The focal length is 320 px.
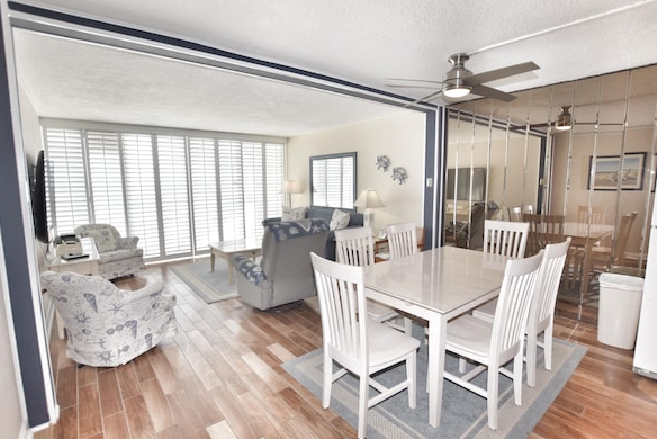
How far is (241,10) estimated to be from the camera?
6.46 ft

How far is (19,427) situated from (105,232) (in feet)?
11.8

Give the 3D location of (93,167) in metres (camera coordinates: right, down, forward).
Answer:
(-3.77, -0.84, 5.13)

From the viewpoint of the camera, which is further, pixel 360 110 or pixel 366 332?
pixel 360 110

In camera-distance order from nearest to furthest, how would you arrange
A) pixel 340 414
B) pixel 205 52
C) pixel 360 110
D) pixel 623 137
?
pixel 340 414
pixel 205 52
pixel 623 137
pixel 360 110

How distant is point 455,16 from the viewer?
2.06 metres

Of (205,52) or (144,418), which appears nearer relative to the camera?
(144,418)

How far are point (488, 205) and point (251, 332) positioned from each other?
324 centimetres

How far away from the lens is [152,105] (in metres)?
4.12

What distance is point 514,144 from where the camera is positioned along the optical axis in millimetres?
3827

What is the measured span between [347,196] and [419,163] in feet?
5.45

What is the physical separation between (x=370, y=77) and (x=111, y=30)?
2209mm

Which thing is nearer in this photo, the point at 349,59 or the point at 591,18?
the point at 591,18

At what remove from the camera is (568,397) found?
2.22 metres

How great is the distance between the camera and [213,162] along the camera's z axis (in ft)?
20.9

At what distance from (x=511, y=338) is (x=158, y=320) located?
2.68m

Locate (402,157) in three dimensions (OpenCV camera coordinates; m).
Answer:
(1.13, -0.96, 5.03)

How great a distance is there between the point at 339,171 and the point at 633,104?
4082 mm

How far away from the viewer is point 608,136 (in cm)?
317

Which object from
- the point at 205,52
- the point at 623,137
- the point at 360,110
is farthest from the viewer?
the point at 360,110

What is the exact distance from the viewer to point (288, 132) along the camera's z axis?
6.66m

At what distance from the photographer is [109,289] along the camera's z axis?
8.06 feet

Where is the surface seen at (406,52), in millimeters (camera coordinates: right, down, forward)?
(635, -1363, 2655)
